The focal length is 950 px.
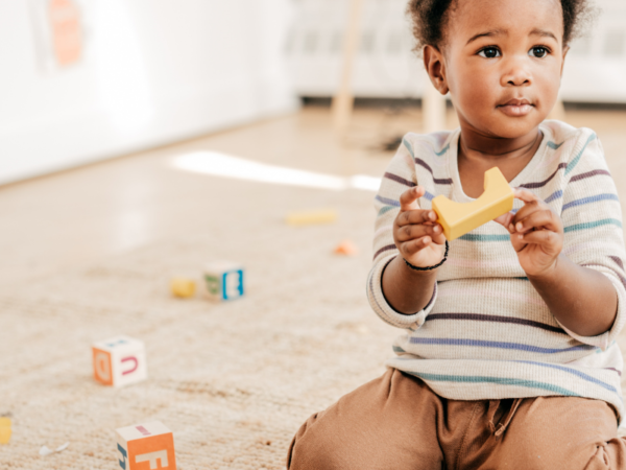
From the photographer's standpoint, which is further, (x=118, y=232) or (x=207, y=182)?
(x=207, y=182)

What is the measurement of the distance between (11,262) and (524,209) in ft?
3.94

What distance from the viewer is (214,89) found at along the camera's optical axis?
293 centimetres

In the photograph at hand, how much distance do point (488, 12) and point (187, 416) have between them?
1.70ft

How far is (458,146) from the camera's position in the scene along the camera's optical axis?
836 mm

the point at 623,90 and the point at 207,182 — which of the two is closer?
the point at 207,182

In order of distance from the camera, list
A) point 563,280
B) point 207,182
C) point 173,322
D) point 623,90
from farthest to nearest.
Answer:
point 623,90, point 207,182, point 173,322, point 563,280

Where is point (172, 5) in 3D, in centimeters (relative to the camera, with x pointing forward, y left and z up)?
(278, 41, 67)

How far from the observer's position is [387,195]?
32.9 inches

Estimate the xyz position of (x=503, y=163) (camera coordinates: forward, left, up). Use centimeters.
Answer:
(81, -16, 6)

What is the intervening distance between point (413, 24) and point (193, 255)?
83 cm

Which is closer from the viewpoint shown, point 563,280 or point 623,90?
point 563,280

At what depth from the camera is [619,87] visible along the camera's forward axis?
275 cm

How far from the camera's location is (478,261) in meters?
0.78

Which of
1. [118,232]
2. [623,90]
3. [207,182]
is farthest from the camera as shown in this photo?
[623,90]

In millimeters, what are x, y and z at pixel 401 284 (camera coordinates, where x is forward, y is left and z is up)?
(758, -71, -40)

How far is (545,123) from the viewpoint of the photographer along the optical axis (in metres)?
0.82

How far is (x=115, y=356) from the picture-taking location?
1061 mm

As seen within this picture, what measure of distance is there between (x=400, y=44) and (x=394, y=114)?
262mm

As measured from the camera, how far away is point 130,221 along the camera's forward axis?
1894 mm

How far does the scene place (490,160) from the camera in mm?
808

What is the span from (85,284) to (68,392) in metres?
0.43

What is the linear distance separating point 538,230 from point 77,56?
2026mm
